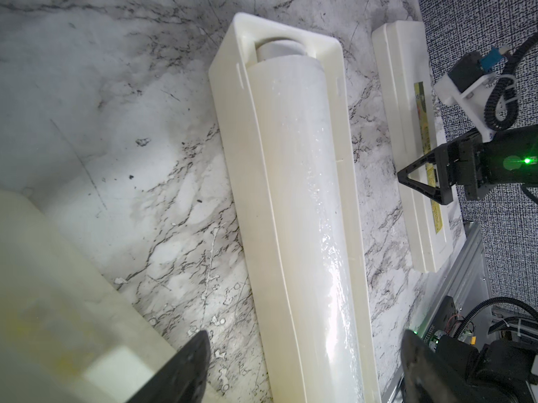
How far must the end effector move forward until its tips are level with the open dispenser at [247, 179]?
about 9.4 cm

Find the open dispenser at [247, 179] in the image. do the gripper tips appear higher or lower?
lower

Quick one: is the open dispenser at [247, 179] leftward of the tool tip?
yes

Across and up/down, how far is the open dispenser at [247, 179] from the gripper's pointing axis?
3.7 cm left, 3.2 cm up

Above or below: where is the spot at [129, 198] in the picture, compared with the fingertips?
above

